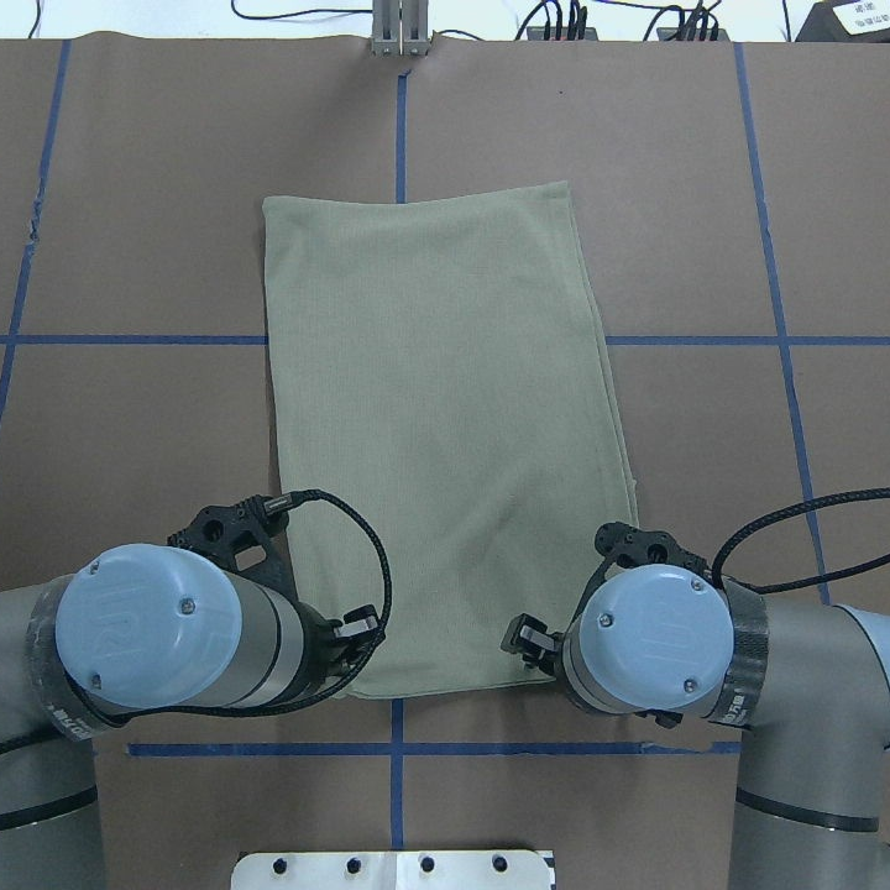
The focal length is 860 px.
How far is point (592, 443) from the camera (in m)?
0.850
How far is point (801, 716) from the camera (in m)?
0.472
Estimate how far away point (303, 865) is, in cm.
71.0
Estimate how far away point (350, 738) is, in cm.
76.1
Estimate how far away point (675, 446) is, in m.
0.859
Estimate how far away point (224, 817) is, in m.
0.736
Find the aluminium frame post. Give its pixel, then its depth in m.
(399, 27), 0.991 m
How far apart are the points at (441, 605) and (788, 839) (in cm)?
38.6
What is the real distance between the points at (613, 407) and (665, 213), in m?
0.252
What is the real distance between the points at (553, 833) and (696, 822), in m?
0.123
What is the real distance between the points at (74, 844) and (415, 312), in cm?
59.9
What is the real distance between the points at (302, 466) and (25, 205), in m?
0.451
